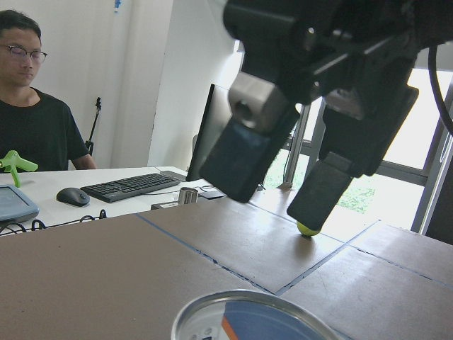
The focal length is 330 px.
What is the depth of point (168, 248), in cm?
65.5
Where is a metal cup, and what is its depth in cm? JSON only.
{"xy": [187, 196], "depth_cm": 100.2}
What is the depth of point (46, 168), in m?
1.417
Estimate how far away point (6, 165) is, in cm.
102.7
